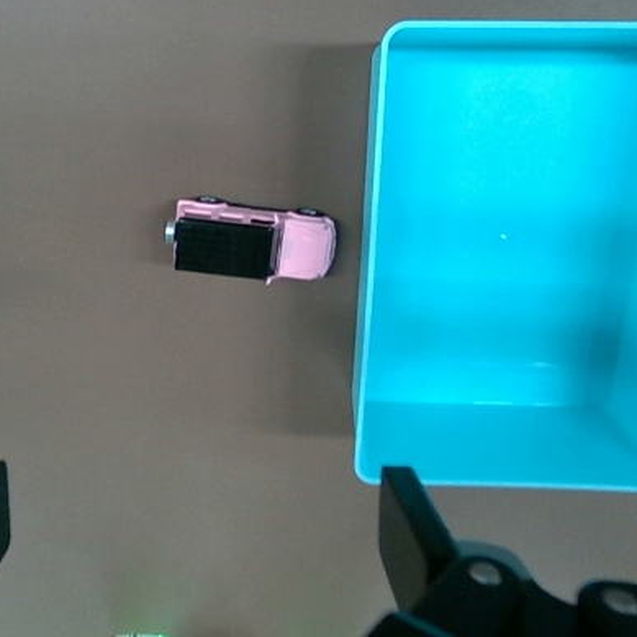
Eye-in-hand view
In this gripper camera view, is the pink jeep toy narrow enough to fit between fingers that open to 30 mm?
No
For horizontal centring in the photo, must the turquoise bin at [562, 171] travel left or right?
Left
To get the turquoise bin at [562, 171] over to the pink jeep toy, would it have to go right or left in the image?
Left
